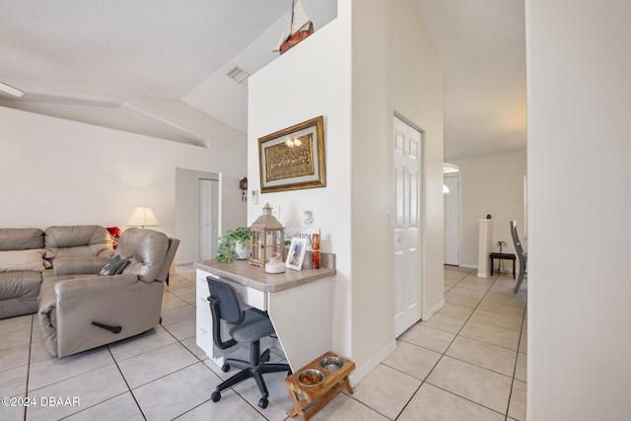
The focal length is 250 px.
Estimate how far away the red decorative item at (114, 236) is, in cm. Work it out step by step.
Edges: (108, 227), (115, 248)
Actual size: about 39.4 cm
Size in the image = sqrt((115 - 108)^2 + (248 - 227)^2) = 22 px
Depth = focal length * actual size / size in the image = 250 * 39.4 / 22 = 447.7 cm
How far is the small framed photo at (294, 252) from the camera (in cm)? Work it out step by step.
Edges: (300, 237), (292, 270)
Actual size: about 25.4 cm
Size in the image = sqrt((300 - 292)^2 + (270 - 237)^2) = 34 px
Depth = focal length * actual size / size in the image = 250 * 25.4 / 34 = 186.8 cm
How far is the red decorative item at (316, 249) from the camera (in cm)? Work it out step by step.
Edges: (316, 232), (315, 269)
Actual size: about 27.6 cm
Size in the image = sqrt((316 - 315)^2 + (269 - 232)^2) = 37 px
Depth = focal length * actual size / size in the image = 250 * 27.6 / 37 = 186.5 cm
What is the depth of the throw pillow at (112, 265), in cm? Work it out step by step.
Edges: (120, 254), (101, 275)
Actual size: about 30.2 cm
Size in the image = sqrt((120 - 101)^2 + (275 - 254)^2) = 28 px
Depth = focal length * actual size / size in the image = 250 * 30.2 / 28 = 269.6 cm
